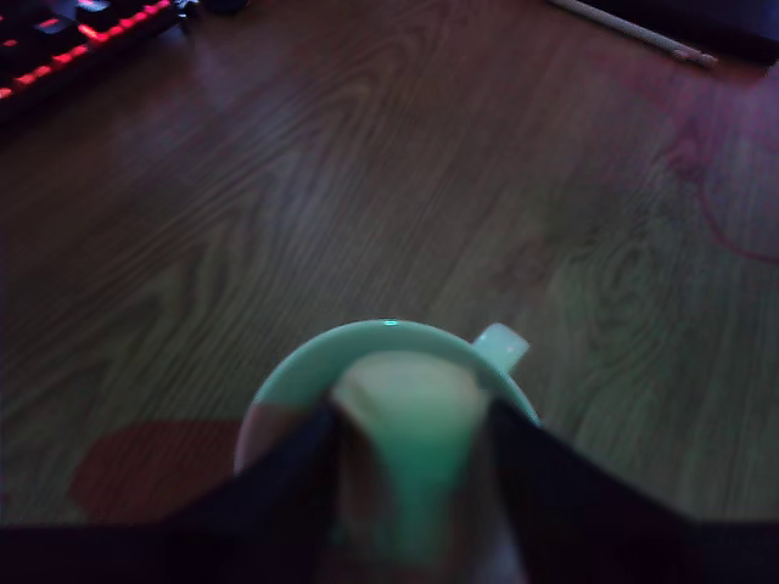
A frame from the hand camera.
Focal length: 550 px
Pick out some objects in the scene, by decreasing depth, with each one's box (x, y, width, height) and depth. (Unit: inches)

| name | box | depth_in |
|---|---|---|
| white stylus pen | [549, 0, 169, 68] | 16.0 |
| black backlit keyboard | [0, 0, 179, 122] | 11.3 |
| light green mug | [235, 320, 305, 151] | 6.3 |

